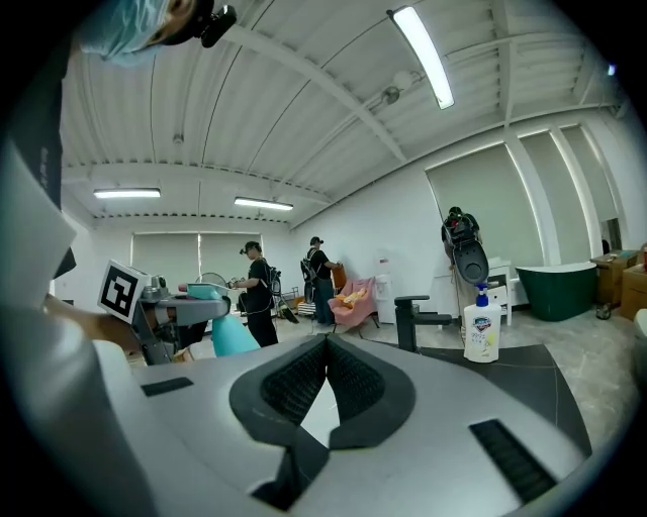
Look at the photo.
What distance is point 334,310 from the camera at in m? ~2.38 m
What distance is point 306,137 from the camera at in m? ~1.74 m
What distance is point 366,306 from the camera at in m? ~2.28 m
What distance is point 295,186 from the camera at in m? ~2.85 m
